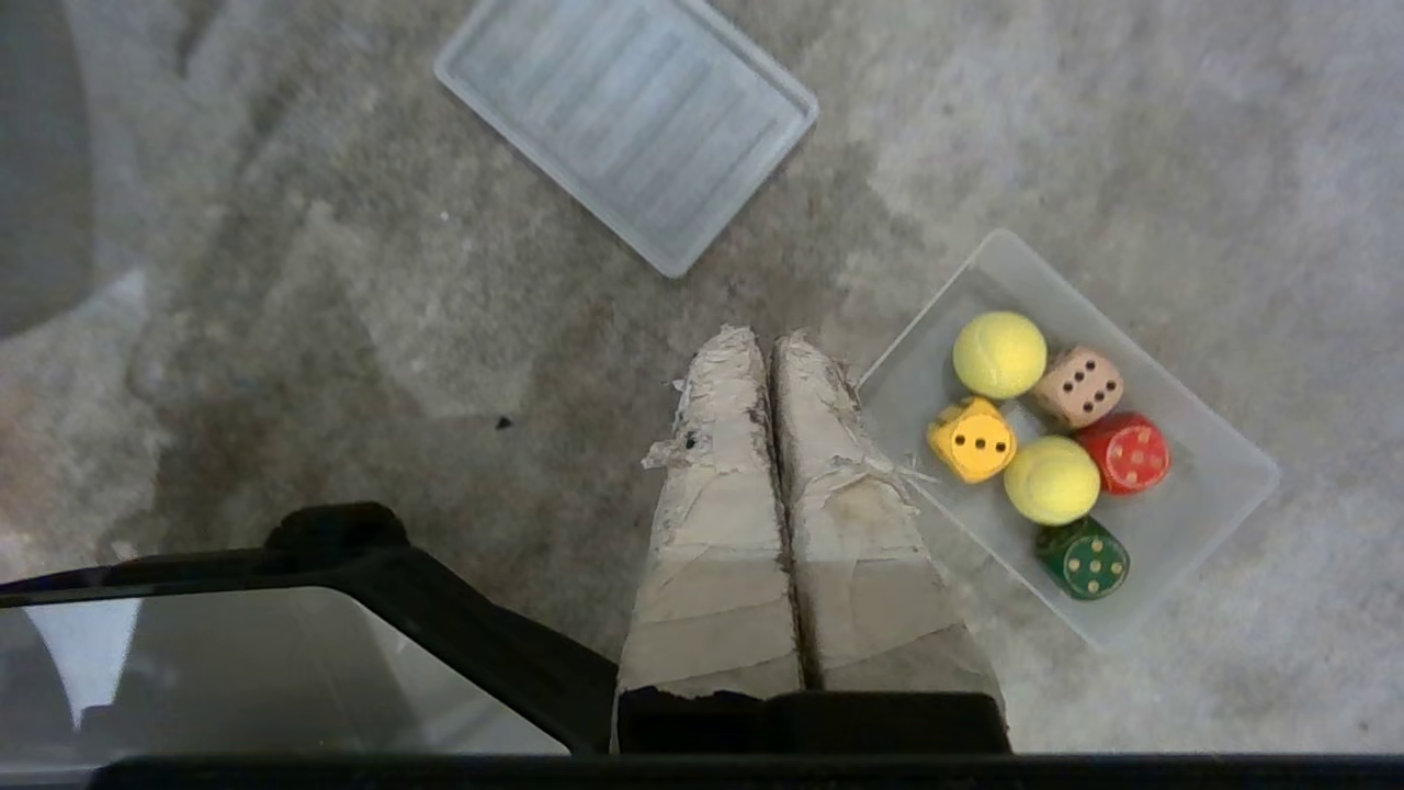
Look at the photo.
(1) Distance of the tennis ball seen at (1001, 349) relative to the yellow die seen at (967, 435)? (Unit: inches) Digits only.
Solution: 2.6
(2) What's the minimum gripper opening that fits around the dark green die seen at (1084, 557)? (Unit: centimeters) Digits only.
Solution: 5.8
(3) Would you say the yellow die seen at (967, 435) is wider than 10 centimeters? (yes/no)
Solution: no
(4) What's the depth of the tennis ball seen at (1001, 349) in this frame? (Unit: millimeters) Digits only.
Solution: 500
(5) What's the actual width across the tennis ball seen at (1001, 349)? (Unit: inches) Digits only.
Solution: 2.4
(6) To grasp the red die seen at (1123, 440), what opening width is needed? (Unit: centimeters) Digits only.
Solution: 5.2
